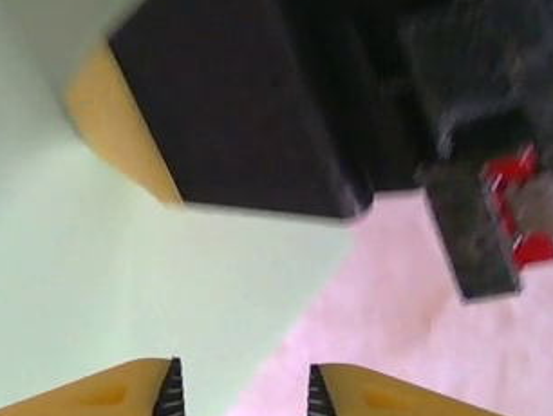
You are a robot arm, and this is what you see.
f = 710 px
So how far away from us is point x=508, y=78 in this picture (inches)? 3.4 in
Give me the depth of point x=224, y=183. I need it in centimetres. 13.3 cm
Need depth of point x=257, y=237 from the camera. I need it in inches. 7.5 in
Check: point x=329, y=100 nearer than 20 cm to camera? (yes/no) yes
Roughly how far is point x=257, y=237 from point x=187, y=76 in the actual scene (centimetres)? 7.5 cm
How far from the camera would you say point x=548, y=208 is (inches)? 3.9 in
